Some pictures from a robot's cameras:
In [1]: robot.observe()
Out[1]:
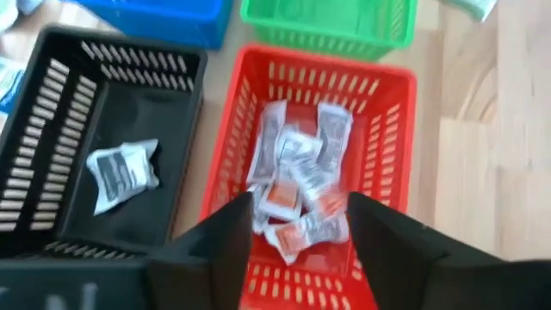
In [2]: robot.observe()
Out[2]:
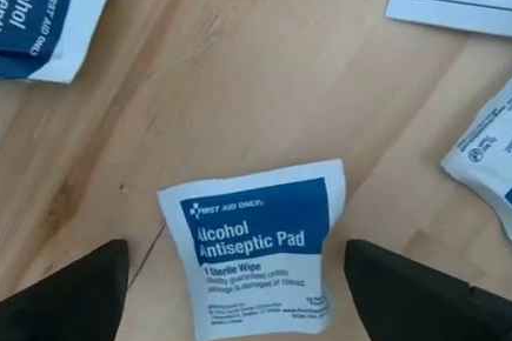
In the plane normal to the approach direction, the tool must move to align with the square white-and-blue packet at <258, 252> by 0.4 cm right and 0.4 cm up.
